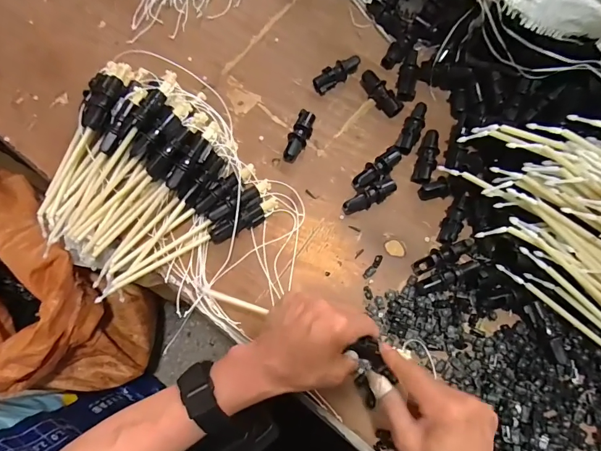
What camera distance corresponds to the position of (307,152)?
487 millimetres

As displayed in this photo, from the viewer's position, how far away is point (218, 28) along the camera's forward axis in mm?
545

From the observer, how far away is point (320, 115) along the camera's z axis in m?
0.504

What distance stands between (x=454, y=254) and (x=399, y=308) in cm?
8.6

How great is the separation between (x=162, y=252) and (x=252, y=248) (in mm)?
102

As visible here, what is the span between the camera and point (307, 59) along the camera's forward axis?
0.530 metres

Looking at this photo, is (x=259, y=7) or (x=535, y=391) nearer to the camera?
(x=535, y=391)

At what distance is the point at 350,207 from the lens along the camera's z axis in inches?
17.49

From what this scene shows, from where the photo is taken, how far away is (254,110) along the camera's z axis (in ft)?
1.670

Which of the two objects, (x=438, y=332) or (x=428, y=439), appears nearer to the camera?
(x=428, y=439)

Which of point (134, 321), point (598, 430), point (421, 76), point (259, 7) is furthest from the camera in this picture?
point (134, 321)

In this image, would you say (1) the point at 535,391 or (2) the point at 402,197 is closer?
(1) the point at 535,391

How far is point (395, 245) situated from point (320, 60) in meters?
0.276

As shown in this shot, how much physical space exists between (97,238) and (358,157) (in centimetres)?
32.2

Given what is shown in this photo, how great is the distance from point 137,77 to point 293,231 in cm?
26.7

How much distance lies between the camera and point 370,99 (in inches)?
20.08

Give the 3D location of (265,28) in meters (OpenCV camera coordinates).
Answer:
(-0.048, -0.270, 0.542)

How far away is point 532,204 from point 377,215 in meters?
0.159

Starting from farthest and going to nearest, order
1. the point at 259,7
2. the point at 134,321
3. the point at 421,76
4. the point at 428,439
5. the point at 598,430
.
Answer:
the point at 134,321
the point at 259,7
the point at 421,76
the point at 598,430
the point at 428,439

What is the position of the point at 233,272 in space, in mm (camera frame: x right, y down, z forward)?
(-77, 55, 432)

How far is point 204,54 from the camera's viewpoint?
1.742ft

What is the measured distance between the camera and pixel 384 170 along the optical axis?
457 millimetres

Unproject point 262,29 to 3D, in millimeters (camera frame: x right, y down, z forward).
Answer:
(-53, -267, 542)
